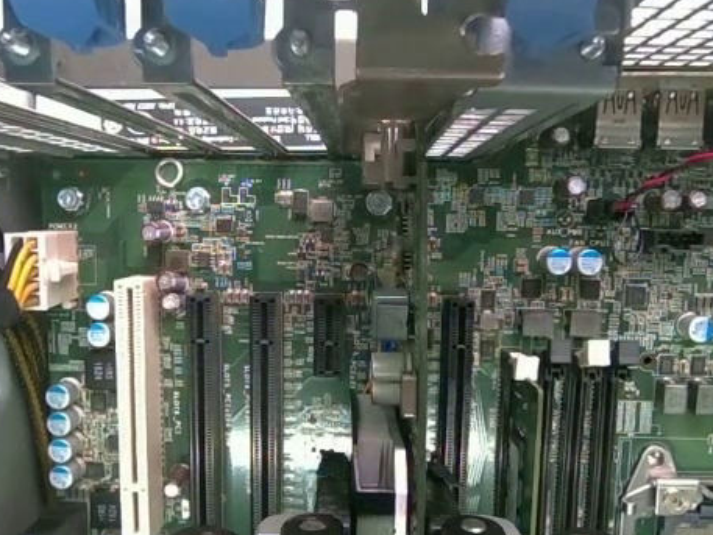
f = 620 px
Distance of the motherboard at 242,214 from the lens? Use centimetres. 20.0 cm
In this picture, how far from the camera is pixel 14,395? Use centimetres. 19.8 cm
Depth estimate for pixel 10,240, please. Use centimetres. 17.9 cm
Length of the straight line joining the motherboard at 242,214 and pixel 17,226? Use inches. 2.9 in
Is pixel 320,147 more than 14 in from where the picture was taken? no
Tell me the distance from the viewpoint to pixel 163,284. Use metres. 0.194 m
